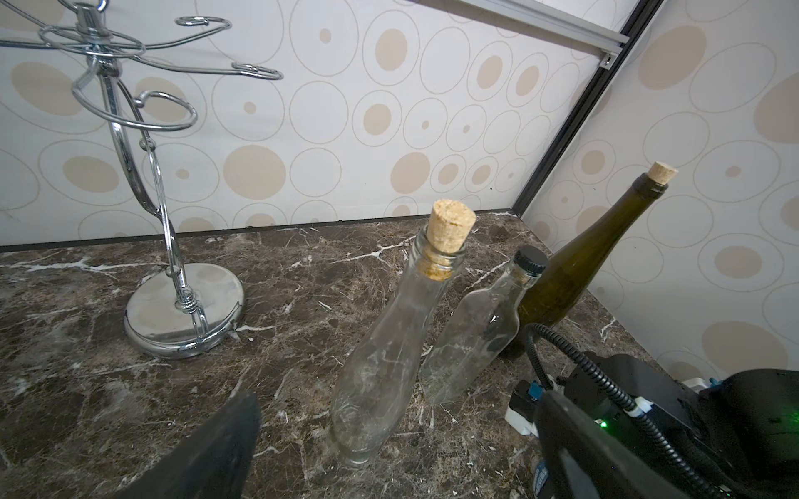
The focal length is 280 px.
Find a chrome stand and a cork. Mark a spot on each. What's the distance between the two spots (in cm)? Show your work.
Chrome stand: pixel (173, 326), depth ≈ 37.5 cm
Cork: pixel (453, 219), depth ≈ 13.4 cm
Difference across the image ≈ 34.6 cm
Depth difference = 37.5 - 13.4 = 24.1 cm
Distance = √(difference across the image² + depth difference²) = √(34.6² + 24.1²) = 42.2 cm
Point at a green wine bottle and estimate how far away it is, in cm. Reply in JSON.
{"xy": [550, 298], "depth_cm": 40.1}
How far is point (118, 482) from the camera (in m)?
0.281
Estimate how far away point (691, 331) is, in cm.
58.9
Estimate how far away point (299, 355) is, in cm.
41.1
